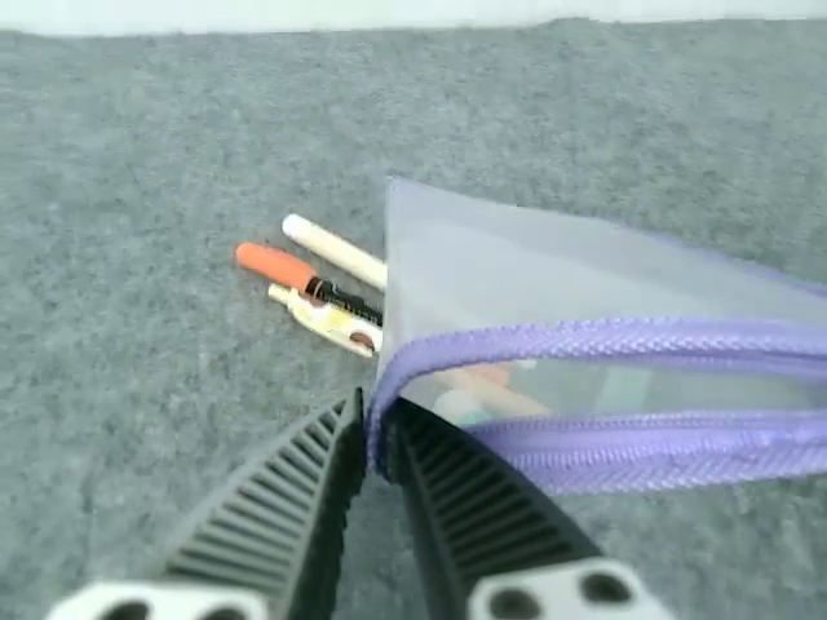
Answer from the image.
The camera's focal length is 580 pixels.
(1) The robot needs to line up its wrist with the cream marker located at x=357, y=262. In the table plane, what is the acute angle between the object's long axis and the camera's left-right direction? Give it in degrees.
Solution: 32
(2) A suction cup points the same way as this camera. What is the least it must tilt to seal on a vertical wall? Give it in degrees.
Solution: 51
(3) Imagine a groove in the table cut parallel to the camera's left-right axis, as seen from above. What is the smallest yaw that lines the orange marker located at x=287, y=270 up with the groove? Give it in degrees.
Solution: 29
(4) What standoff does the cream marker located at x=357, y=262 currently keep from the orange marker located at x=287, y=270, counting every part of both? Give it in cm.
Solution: 1.2
